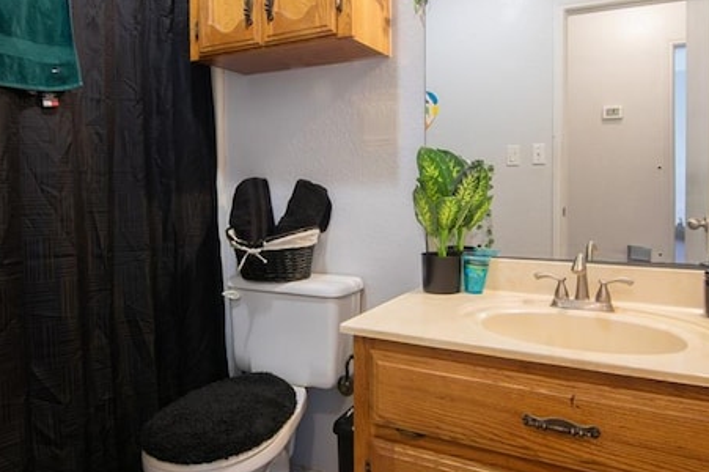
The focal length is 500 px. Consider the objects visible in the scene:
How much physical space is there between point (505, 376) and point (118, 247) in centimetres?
121

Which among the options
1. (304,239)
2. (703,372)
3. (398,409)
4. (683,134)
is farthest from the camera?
(304,239)

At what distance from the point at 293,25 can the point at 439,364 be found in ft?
3.29

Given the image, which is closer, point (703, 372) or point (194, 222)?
point (703, 372)

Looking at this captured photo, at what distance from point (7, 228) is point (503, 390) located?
4.14 feet

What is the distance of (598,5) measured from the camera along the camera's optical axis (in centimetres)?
136

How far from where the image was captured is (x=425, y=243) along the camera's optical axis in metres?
1.61

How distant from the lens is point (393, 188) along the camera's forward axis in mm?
1651

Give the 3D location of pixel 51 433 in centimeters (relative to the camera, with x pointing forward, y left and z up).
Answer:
(139, 83, -53)

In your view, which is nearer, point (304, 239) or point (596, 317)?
point (596, 317)

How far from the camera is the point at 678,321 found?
1173mm

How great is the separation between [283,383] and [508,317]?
2.44 ft

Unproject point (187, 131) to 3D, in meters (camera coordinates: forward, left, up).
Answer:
(1.76, 0.60, 0.38)

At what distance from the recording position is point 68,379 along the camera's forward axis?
4.65ft

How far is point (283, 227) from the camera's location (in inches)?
66.6

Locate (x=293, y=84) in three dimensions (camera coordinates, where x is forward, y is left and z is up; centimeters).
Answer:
(179, 23, 56)

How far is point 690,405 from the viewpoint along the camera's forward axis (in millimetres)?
849

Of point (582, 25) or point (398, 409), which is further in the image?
point (582, 25)

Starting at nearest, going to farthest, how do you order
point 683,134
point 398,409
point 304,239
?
point 398,409, point 683,134, point 304,239

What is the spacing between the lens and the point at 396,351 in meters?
1.10

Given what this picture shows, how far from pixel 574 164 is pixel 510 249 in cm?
31

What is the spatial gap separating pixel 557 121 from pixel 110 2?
142 cm

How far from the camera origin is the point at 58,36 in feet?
4.40
